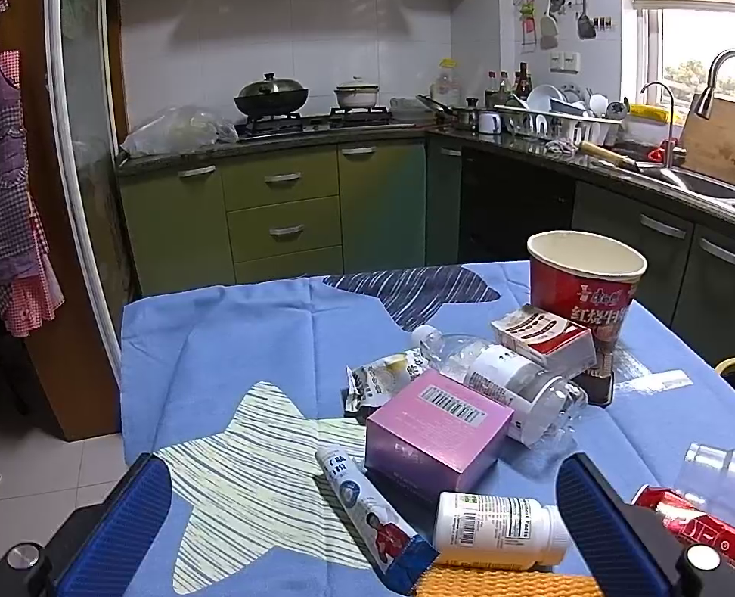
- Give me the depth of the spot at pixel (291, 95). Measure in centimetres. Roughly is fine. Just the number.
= 181
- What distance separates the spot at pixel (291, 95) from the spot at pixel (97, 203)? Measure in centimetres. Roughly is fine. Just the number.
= 92
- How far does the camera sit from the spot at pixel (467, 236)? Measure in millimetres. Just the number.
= 1752
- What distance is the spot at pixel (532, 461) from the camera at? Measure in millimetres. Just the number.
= 334
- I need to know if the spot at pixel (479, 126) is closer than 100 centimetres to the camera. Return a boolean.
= false
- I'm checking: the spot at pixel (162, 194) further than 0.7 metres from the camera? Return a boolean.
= true
